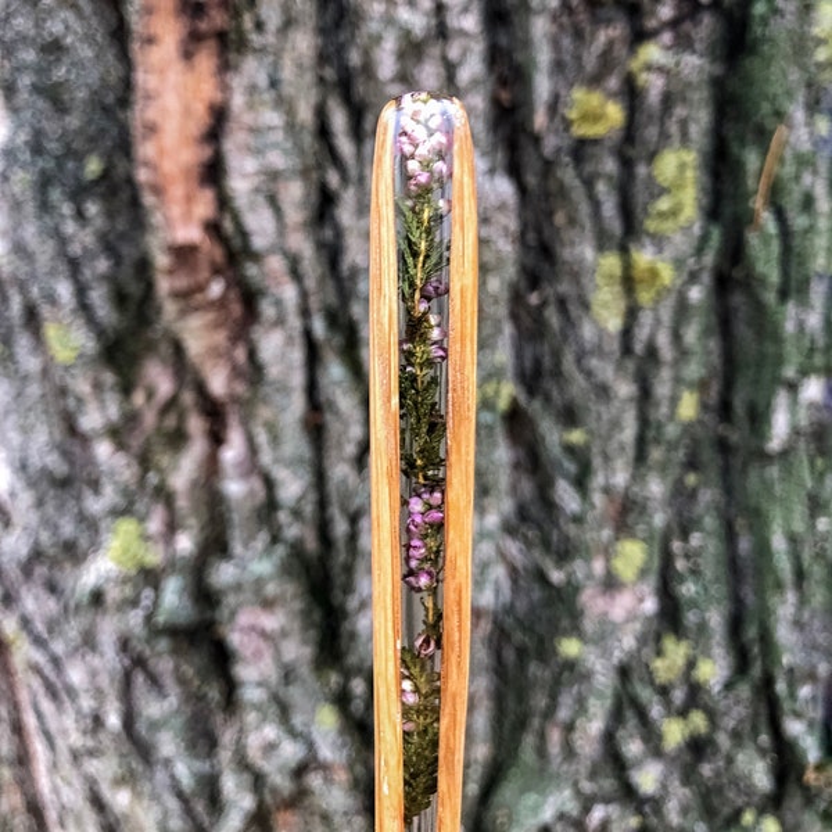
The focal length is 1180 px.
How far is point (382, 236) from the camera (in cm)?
15.1
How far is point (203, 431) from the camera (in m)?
0.173
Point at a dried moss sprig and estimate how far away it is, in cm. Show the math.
Pixel: (425, 420)
Endpoints: (408, 820), (425, 93)
Size in the image = √((425 − 408)² + (820 − 93)²) = 727 px
Actual size ≈ 9.5 cm
Distance from the camera = focal length × actual size ÷ size in the image = 1180 × 9.5 ÷ 727 = 15.4 cm
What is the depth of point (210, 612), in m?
0.176
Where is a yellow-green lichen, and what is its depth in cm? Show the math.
Pixel: (677, 192)
Endpoints: (666, 233), (682, 147)
Size in the image = √((682 − 666)² + (233 − 147)²) = 87 px
Actual size ≈ 1.3 cm
Distance from the camera = focal length × actual size ÷ size in the image = 1180 × 1.3 ÷ 87 = 17.6 cm
